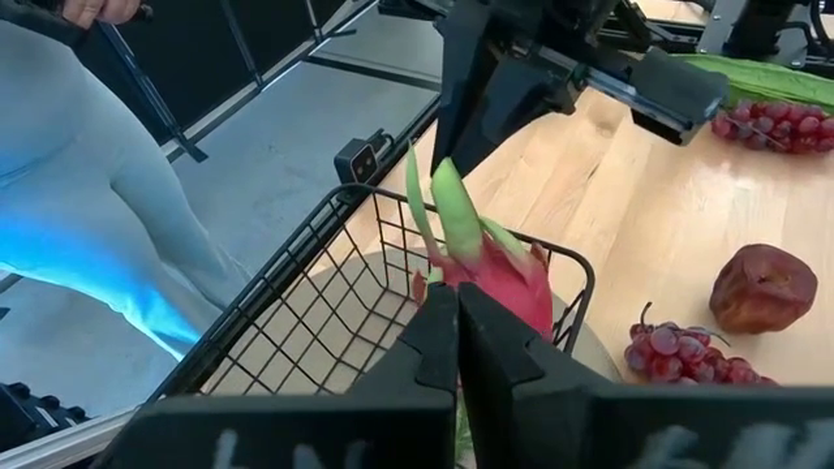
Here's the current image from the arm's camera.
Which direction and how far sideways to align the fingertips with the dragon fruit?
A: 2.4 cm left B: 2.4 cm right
B
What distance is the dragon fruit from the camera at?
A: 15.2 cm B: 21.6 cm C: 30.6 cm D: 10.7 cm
B
